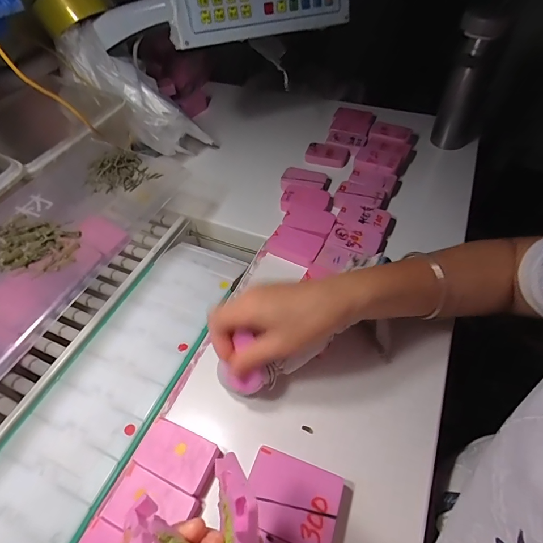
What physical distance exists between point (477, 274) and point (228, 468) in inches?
10.80

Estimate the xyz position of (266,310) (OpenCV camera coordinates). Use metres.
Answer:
(-0.004, 0.033, 0.303)

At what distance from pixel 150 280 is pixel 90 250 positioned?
0.093m

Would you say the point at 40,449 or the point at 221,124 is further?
the point at 221,124

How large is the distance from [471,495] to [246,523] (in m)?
0.188

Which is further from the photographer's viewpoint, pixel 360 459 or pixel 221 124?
pixel 221 124

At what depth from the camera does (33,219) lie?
0.395m

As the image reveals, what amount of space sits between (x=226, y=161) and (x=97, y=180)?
276mm

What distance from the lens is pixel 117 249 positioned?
50.0cm

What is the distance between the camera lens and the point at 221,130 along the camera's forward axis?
2.334 ft

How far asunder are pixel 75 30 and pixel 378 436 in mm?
662

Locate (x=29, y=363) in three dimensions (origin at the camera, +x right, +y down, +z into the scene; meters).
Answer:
(-0.278, 0.106, 0.405)

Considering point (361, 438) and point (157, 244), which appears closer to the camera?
point (361, 438)

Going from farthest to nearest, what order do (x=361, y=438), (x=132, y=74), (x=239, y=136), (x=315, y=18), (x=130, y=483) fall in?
1. (x=239, y=136)
2. (x=132, y=74)
3. (x=315, y=18)
4. (x=361, y=438)
5. (x=130, y=483)

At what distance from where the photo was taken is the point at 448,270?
329 mm

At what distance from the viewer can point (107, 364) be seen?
1.276 feet

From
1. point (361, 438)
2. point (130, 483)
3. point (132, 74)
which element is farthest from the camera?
point (132, 74)

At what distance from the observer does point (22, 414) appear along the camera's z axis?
36.2cm

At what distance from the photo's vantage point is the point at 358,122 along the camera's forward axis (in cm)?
67.7

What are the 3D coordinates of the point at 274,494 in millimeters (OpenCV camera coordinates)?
(3, 188, 297)

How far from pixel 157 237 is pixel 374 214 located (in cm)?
32.0

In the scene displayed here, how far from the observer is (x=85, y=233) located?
472mm

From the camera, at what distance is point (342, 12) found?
1.655 ft
